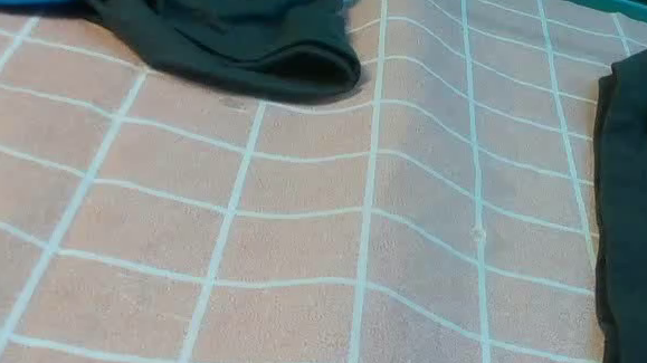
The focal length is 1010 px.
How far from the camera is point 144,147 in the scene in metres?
0.405

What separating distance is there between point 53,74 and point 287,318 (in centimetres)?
15.8

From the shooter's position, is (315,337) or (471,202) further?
(471,202)

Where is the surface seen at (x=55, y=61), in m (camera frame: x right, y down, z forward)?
(-0.109, -0.049, 0.438)

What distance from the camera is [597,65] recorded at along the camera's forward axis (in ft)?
1.881

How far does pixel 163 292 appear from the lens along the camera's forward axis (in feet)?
1.121

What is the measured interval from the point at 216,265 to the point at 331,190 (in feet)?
0.212

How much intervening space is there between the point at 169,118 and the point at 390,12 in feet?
0.466

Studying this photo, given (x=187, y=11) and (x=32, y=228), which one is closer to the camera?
(x=32, y=228)

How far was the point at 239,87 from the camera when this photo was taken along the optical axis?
45.2cm

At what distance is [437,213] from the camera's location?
1.327 feet

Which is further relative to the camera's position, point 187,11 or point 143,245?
point 187,11

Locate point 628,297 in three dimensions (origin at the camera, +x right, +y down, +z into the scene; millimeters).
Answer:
(120, 46, 385)

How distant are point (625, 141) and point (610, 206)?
0.177 ft

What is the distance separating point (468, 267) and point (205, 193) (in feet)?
0.342

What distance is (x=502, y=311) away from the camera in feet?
1.223

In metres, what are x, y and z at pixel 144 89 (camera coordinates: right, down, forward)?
(-0.073, -0.038, 0.438)

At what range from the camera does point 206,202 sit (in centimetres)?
38.7

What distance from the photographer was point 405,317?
0.352m

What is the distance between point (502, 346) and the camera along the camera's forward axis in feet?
1.169
